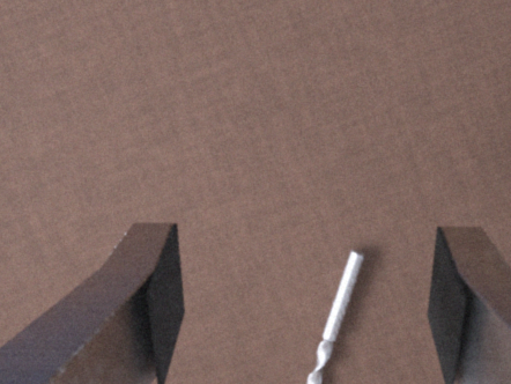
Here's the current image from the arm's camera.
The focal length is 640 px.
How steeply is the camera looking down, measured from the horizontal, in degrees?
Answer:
76
